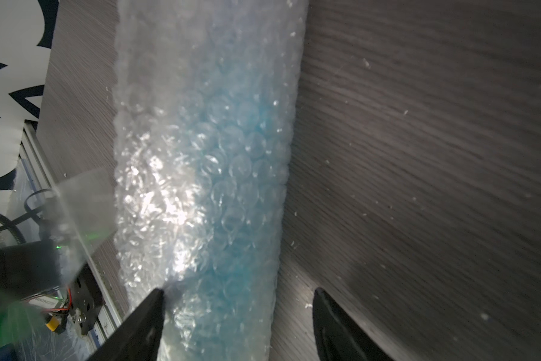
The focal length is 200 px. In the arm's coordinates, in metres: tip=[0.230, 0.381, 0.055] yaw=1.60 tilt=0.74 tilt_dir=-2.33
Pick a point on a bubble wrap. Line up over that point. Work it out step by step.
Bubble wrap: pixel (209, 60)
Spot straight below the gripper: (277, 270)
Error right in the image ≈ 0.006 m (measured in the arm's xy plane; from this camera angle, the point appears left of the landing spot)
Error up in the image ≈ 0.089 m
Image right, in the arm's axes = (cos(yaw), sin(yaw)) = (cos(1.60), sin(1.60)) = (-0.029, 1.000)
Image up, in the arm's axes = (-sin(yaw), cos(yaw)) = (-1.000, -0.029)
Move = error right × image right + error up × image up = 0.006 × (-0.029, 1.000) + 0.089 × (-1.000, -0.029) = (-0.089, 0.003) m
Target = tip + move = (0.230, 0.381) + (-0.089, 0.003) = (0.141, 0.384) m
Length of the move = √((-0.089)² + 0.003²) = 0.089 m
Lined up before moving (within 0.02 m)? 0.089 ≥ 0.02, so no
